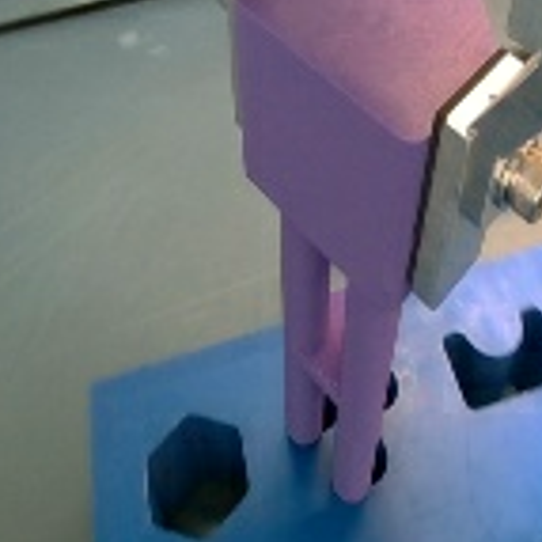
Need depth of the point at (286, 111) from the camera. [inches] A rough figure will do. 6 inches
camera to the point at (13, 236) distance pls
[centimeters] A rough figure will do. 39 centimeters
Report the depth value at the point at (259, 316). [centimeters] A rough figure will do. 35 centimeters
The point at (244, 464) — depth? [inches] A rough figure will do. 10 inches
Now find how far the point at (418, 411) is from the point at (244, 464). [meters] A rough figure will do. 0.08 meters
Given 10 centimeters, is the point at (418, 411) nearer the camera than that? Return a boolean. false
